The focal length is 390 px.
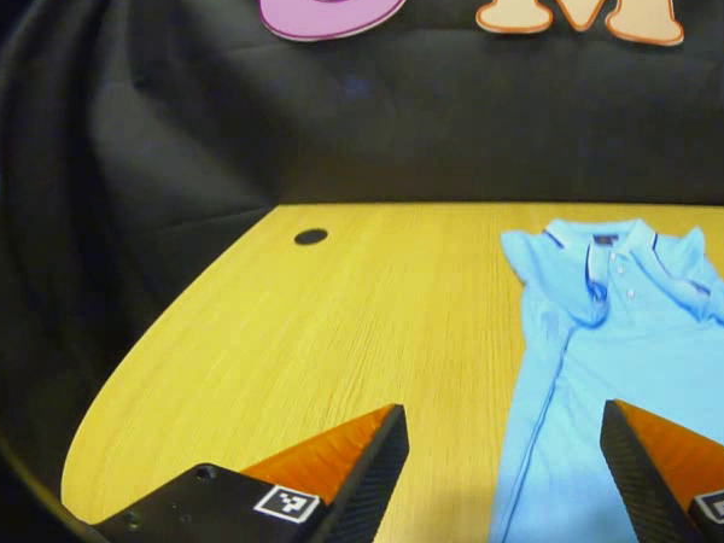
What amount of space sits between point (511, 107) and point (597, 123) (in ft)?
0.46

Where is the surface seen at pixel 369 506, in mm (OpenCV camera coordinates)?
(-6, 80, 98)

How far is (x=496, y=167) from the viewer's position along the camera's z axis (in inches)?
22.23

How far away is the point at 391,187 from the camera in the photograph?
0.64 metres

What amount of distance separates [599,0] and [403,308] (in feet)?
1.83

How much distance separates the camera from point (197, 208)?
2.352ft

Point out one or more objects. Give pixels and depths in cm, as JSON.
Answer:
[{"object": "wooden table", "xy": [342, 315], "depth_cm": 41.1}, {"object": "blue shirt", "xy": [625, 352], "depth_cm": 27.3}]

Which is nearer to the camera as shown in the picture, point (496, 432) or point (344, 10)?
point (496, 432)

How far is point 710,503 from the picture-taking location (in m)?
0.04

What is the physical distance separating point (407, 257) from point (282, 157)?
324mm

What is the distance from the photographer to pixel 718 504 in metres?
0.04

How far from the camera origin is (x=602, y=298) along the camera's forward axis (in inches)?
12.06

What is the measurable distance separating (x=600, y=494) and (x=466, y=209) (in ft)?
1.67

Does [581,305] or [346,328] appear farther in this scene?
[346,328]

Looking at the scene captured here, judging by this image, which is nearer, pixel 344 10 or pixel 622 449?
pixel 622 449

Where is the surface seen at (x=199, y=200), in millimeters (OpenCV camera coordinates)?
(-334, -143, 709)

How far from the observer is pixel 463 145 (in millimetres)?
556

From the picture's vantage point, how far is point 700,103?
1.240 ft
